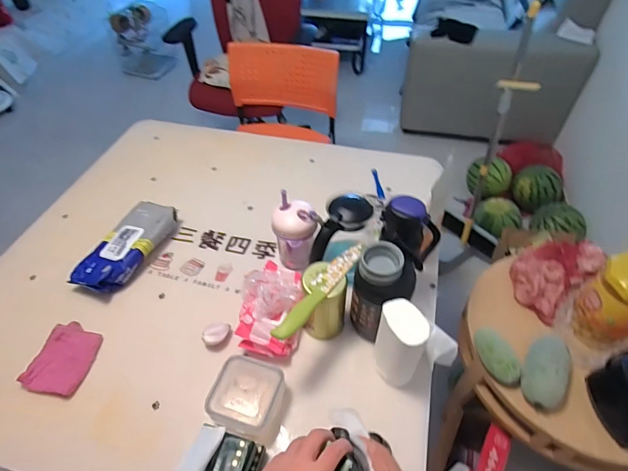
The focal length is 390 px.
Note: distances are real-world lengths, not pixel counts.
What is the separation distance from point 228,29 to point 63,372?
1758mm

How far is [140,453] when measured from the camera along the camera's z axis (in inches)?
25.09

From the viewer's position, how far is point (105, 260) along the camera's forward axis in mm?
877

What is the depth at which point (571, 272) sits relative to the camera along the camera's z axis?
3.729ft

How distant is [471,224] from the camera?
66.09 inches

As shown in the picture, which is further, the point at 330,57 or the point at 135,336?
the point at 330,57

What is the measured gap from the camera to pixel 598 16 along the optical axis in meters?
1.898

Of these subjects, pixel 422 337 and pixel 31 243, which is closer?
pixel 422 337

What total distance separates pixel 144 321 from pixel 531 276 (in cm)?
103.8

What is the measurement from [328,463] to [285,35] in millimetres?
1911

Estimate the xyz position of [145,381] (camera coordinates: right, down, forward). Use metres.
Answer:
(-0.314, 0.273, 0.721)

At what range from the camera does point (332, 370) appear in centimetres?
73.7

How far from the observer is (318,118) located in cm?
249.9

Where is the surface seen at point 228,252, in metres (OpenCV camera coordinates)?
(-0.204, 0.041, 0.928)

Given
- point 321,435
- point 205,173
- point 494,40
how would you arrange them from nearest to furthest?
1. point 321,435
2. point 205,173
3. point 494,40

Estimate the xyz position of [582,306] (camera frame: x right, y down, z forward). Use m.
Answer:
(0.698, 0.184, 1.022)

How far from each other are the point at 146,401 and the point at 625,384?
0.997 metres

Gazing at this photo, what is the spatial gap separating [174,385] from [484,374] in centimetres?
79.0

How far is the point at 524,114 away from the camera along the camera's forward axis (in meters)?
2.051

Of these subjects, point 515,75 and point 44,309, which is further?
point 515,75

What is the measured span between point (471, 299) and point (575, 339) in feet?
0.930

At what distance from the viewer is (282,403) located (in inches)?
27.07

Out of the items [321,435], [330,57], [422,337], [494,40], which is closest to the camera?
[321,435]
